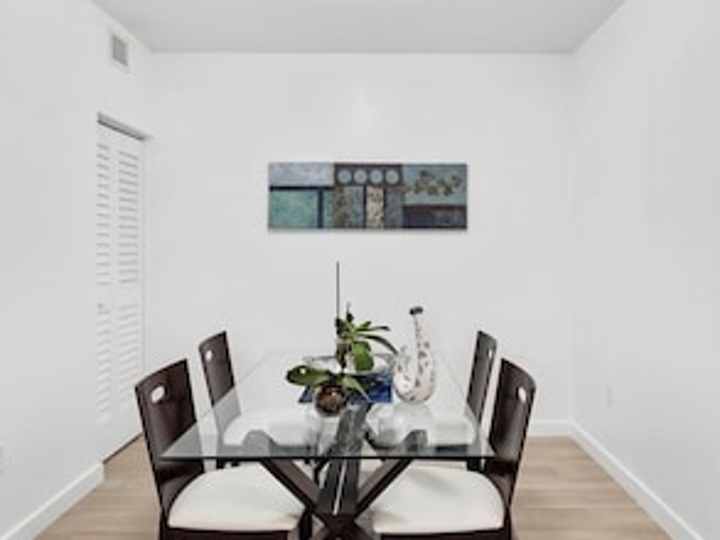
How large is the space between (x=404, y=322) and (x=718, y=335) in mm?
2108

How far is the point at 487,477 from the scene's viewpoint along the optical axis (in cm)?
239

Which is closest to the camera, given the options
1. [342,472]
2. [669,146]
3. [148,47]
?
[342,472]

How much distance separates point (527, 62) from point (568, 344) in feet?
6.14

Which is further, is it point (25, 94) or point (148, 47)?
point (148, 47)

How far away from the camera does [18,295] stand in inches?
110

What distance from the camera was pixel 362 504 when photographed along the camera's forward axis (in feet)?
7.00

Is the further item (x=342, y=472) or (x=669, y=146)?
(x=669, y=146)

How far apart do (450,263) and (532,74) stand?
135 cm

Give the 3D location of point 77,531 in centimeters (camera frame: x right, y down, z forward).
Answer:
(-125, 115, 297)

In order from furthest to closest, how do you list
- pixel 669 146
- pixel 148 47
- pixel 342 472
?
pixel 148 47
pixel 669 146
pixel 342 472

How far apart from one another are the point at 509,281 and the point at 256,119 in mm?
1967

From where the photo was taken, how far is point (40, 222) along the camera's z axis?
296 cm

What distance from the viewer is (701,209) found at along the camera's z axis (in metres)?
2.74

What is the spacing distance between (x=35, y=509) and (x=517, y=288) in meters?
3.04

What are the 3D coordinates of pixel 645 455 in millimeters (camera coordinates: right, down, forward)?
(1375, 893, 3370)

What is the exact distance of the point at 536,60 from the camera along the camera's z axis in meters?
4.43

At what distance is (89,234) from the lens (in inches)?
135

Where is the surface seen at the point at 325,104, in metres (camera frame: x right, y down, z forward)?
(-0.23, -1.09, 4.37)

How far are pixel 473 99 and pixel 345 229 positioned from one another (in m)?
1.19

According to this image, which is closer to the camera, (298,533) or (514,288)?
(298,533)

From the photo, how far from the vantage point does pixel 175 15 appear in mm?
3644

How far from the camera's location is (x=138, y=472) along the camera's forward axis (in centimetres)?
372
